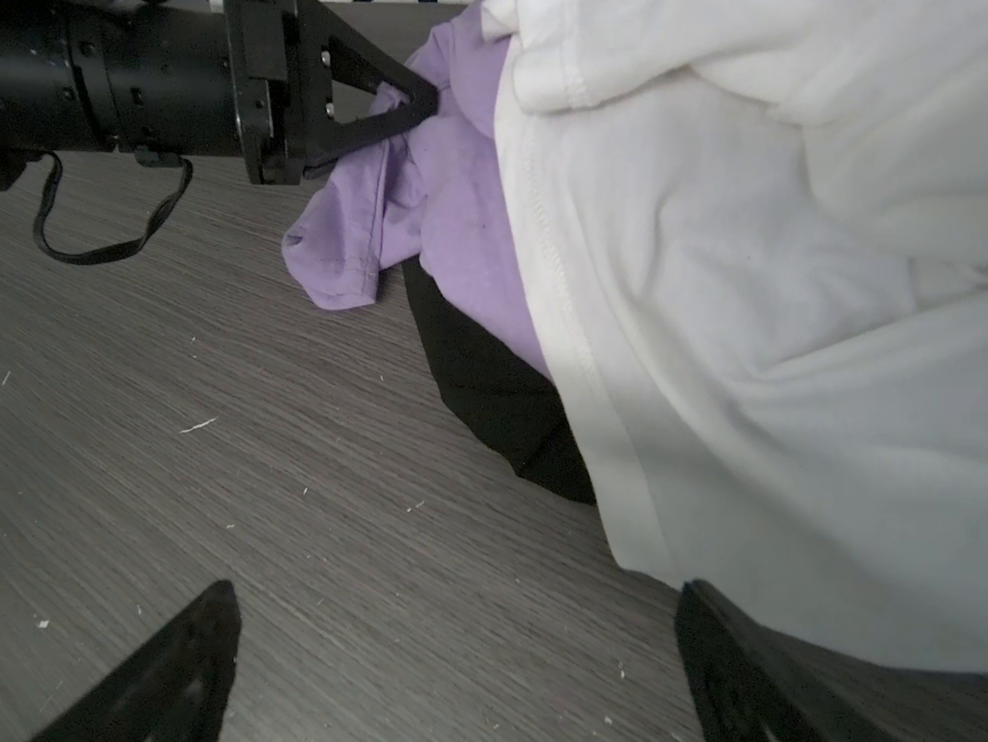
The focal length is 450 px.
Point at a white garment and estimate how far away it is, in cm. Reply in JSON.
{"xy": [821, 286], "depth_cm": 11.6}
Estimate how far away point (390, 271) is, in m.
0.258
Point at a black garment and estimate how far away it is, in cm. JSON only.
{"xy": [487, 385], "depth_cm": 18.0}
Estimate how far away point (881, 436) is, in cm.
10.8
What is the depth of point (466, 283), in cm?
17.7
